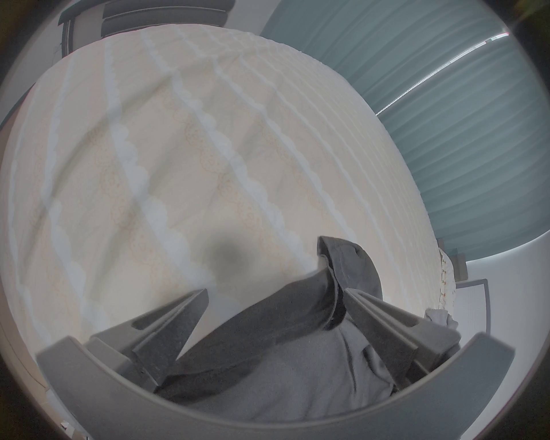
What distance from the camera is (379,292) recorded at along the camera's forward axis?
0.14 meters

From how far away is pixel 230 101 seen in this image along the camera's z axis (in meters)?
0.14

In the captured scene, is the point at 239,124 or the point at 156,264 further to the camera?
the point at 239,124

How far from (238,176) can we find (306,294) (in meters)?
0.11

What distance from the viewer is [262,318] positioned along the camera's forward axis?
91 millimetres

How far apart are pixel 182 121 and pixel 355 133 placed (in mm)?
378

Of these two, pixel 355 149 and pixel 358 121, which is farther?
pixel 358 121

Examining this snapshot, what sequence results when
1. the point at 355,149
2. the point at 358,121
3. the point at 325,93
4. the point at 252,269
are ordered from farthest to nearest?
the point at 358,121
the point at 325,93
the point at 355,149
the point at 252,269

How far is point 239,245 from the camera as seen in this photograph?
0.11m

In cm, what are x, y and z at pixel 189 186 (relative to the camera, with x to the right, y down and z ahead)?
(-6.2, -2.4, 9.9)

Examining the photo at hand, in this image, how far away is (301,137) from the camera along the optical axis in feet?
0.59

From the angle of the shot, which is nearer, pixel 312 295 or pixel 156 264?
pixel 156 264

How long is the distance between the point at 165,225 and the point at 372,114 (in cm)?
108.6

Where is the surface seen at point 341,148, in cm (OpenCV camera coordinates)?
(11.9, -12.6, 23.4)

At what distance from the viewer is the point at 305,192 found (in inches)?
6.15

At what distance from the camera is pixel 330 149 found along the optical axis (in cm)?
21.0

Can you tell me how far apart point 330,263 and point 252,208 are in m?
0.09

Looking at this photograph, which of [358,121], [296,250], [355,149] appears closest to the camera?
[296,250]

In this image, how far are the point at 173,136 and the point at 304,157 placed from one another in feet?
0.46

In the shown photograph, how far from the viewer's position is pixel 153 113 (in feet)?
0.30

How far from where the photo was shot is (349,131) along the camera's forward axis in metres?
0.29

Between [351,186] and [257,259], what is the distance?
0.18 metres

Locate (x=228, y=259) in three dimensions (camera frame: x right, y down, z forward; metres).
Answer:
(-0.033, 0.028, 0.102)
